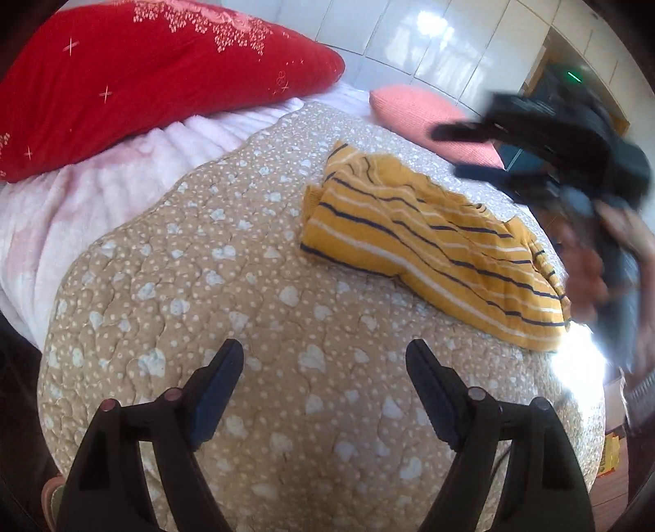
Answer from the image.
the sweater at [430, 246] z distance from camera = 0.227 meters
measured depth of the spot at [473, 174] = 0.194 meters
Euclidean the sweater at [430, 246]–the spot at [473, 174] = 0.084 meters
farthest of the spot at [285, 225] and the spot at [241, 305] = the spot at [285, 225]
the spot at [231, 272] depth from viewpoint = 0.167 meters
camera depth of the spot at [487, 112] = 0.109 meters
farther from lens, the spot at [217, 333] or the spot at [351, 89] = the spot at [351, 89]
